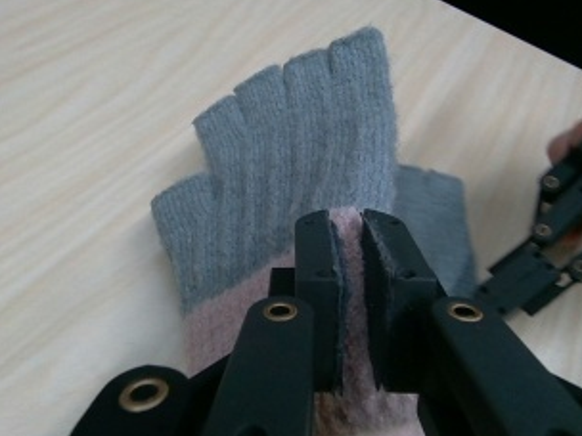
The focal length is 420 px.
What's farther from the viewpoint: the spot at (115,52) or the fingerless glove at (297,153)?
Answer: The spot at (115,52)
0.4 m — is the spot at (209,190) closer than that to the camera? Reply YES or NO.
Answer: YES
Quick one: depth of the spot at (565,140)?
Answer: ~0.190 m
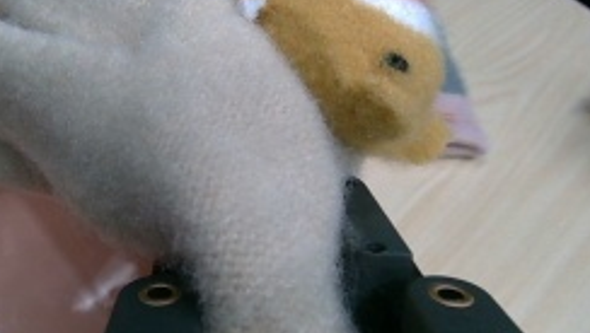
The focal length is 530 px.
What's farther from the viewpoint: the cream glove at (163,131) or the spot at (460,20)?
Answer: The spot at (460,20)
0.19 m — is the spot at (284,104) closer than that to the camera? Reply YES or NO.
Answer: YES
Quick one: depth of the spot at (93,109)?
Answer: ~0.078 m
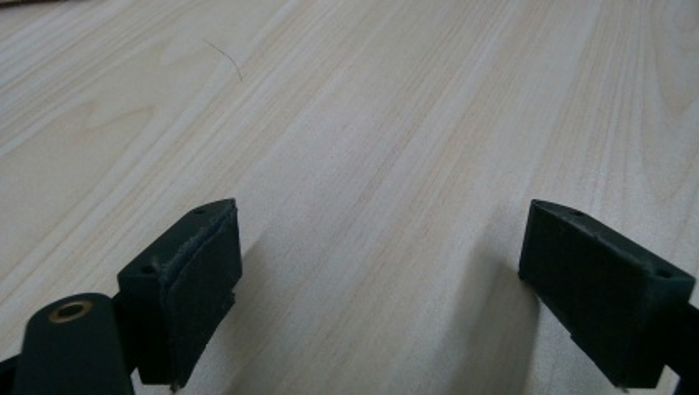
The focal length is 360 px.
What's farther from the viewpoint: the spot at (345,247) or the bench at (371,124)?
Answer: The bench at (371,124)
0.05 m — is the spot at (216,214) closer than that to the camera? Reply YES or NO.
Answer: NO
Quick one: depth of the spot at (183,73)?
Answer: ~0.140 m
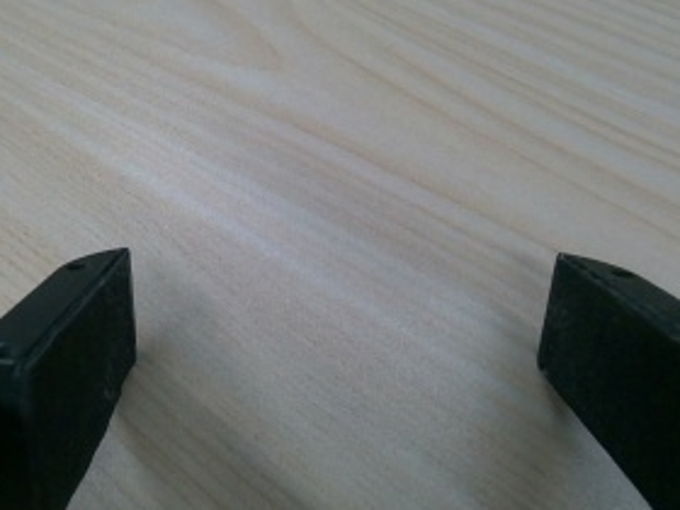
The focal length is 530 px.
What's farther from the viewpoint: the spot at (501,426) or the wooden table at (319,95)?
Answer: The wooden table at (319,95)
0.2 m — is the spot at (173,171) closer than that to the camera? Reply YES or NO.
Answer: YES
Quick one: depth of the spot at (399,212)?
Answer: ~0.121 m
